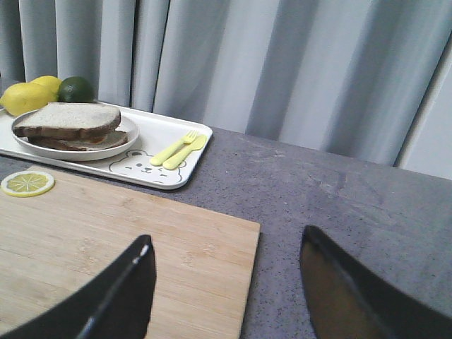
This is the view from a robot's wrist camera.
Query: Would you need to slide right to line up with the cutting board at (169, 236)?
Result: No.
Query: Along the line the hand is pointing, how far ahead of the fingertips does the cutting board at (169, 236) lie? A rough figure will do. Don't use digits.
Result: Twenty-five centimetres.
